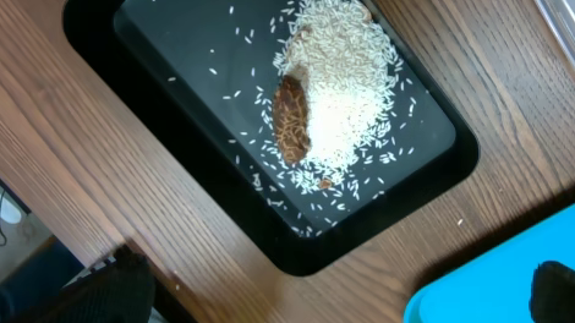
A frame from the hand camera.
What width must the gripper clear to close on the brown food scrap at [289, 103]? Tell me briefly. My estimate is 1.0 inches.
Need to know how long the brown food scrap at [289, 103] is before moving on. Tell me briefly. About 2.6 inches.
